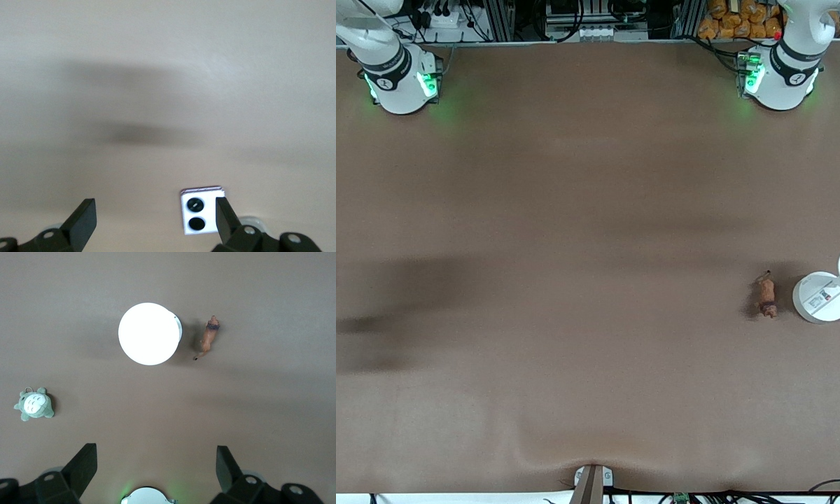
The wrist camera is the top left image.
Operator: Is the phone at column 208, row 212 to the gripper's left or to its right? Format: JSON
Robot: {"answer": "right"}
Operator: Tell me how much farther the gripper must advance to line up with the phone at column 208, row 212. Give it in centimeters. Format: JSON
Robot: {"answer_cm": 18.3}
